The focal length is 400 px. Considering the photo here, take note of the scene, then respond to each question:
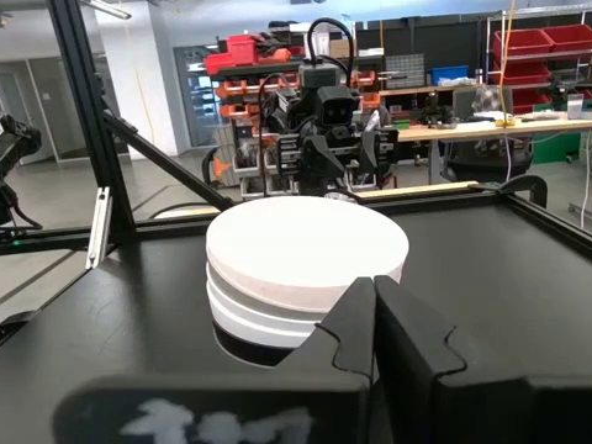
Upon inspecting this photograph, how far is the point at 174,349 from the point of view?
0.450 meters

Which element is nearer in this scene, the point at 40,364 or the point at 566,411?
the point at 566,411

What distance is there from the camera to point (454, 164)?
3.196m

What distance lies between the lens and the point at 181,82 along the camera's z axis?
521.1 centimetres

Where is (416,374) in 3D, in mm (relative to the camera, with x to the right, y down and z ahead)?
(20, 26, 66)

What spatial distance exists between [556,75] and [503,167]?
122.4cm

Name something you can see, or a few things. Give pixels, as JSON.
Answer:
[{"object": "bowls", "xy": [305, 257]}]

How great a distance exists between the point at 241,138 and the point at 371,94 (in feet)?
3.048

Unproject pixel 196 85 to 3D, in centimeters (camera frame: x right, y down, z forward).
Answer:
(-125.0, -173.7, 520.0)

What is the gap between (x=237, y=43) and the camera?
262.4cm

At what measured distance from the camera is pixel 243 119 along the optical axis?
8.724ft

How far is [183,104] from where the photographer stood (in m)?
5.304

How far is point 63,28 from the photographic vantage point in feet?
2.261

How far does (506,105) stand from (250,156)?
1922 millimetres

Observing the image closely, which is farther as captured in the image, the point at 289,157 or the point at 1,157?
the point at 1,157

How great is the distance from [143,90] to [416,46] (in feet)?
11.035

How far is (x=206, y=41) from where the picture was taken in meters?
5.042

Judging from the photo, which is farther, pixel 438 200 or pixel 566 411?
pixel 438 200
